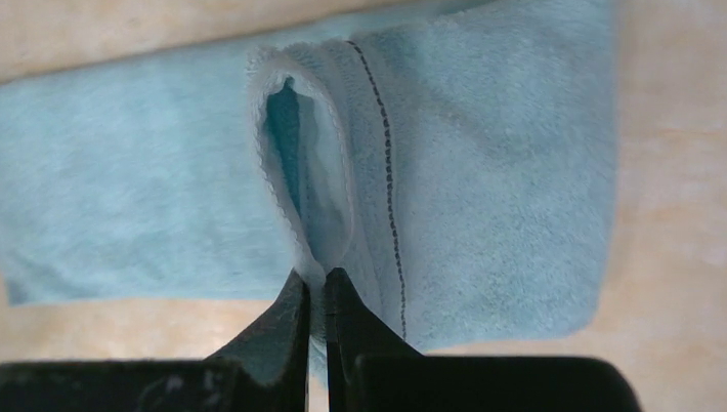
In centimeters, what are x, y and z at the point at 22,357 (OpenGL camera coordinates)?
(-29.3, -13.0, -35.6)

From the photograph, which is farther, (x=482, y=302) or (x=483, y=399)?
(x=482, y=302)

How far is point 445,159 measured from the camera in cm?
21.9

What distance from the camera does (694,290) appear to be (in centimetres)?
23.9

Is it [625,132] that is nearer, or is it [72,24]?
[625,132]

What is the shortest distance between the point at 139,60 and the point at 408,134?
0.155m

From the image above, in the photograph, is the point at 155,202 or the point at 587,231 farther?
the point at 155,202

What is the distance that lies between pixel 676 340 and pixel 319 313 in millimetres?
239

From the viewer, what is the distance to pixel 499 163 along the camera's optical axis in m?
0.219

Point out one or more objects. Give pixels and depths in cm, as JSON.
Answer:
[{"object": "light blue towel", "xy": [475, 159], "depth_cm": 21.9}]

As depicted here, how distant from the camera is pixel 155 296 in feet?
0.982

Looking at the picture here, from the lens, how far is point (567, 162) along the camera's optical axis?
0.217 m

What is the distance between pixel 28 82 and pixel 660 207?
0.358 metres

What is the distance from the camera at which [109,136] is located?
0.256 m

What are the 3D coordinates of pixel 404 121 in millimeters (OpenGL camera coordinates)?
(19, 40, -212)

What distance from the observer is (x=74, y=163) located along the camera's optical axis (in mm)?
268

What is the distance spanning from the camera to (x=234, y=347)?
3.05 inches
